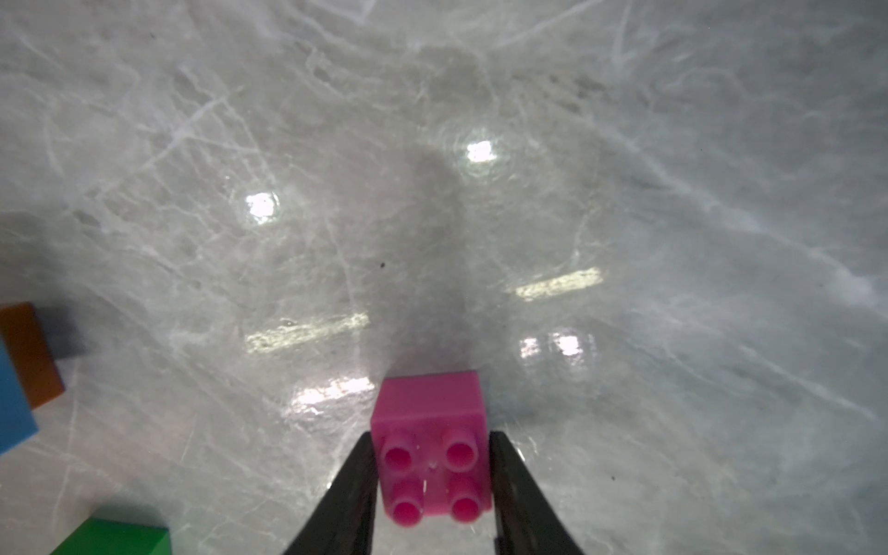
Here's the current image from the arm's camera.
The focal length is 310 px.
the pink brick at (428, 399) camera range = 0.09 m
